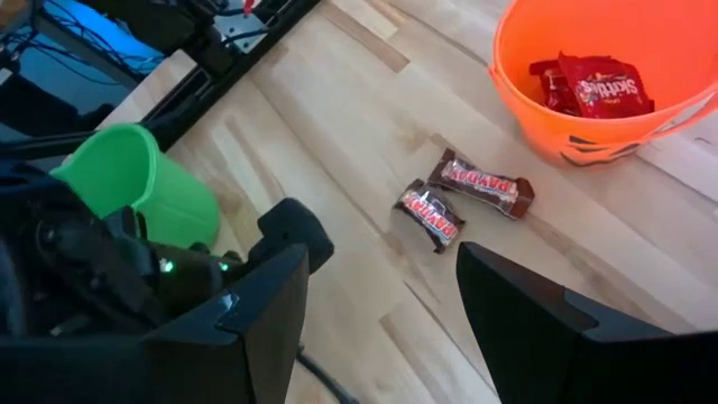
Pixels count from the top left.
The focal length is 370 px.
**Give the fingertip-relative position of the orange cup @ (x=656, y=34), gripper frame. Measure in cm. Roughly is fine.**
23 to the right; 8 up; 22 forward

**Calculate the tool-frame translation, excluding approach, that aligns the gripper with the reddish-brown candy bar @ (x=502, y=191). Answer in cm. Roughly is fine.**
12 to the right; 5 down

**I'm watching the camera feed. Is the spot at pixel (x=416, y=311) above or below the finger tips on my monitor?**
Below.

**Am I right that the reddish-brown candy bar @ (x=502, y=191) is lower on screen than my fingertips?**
No.

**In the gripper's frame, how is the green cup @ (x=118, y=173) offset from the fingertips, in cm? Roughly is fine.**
30 to the left; 7 down; 33 forward

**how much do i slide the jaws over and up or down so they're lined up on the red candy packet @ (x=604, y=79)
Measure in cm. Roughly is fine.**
20 to the right; 4 up

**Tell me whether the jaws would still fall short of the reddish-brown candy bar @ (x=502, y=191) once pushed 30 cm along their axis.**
No.

